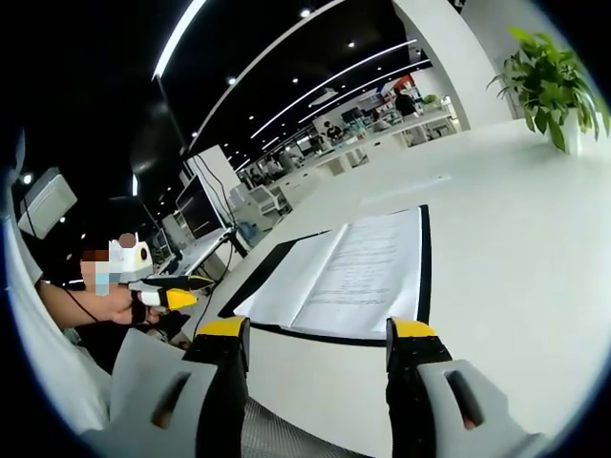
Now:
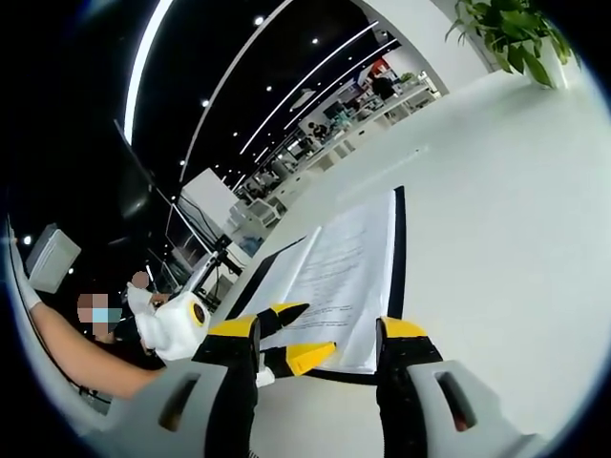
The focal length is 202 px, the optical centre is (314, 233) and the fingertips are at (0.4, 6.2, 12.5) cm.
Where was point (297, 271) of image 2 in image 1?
[327, 257]
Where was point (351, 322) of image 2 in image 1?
[388, 301]
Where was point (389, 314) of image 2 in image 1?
[418, 308]
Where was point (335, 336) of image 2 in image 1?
[370, 311]
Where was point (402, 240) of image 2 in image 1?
[427, 250]
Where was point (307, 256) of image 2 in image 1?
[337, 246]
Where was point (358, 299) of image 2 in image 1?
[394, 285]
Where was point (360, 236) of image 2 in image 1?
[392, 237]
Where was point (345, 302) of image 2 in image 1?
[380, 286]
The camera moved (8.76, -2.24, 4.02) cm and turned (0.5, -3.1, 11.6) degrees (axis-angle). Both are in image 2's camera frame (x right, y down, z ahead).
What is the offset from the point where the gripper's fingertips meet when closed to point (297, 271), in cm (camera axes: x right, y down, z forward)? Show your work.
Match in image 1: (327, 257)
Lens distortion: small
Without the rotation = (327, 257) rotated by (-0.5, 3.1, -11.6) degrees = (343, 255)
Shift in x = 343 − 297 = 46 px
Pixels from centre = 343 − 314 = 29 px
Depth = (focal length × move right − pixels from centre × move ahead) / shift = (202 × 8.76 − 29 × 4.02) / 46 = (1769.52 − 116.58) / 46 = 1652.94 / 46 = 35.9 cm
Right of the camera = (x − centre x) × depth / focal length = (297 − 314) × 35.9 / 202 = -3.0 cm
Down from the camera = (y − centre y) × depth / focal length = (271 − 233) × 35.9 / 202 = 6.8 cm
From the fingertips = (right, down, depth) − fingertips = (-3.0, 6.8, 35.9) − (0.4, 6.2, 12.5) = (-3.4, 0.6, 23.4) cm
Between the fingers? no
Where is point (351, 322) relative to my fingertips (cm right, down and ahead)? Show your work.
Match in image 1: (388, 301)
Lens distortion: too large to triangulate
Estimated depth ≈ 18.1 cm
Right of the camera ≈ 3.7 cm
Down from the camera ≈ 8.6 cm
From the fingertips = (right, down, depth) − fingertips = (3.7, 8.6, 18.1) − (0.4, 6.2, 12.5) = (3.3, 2.4, 5.6) cm
Between the fingers? no
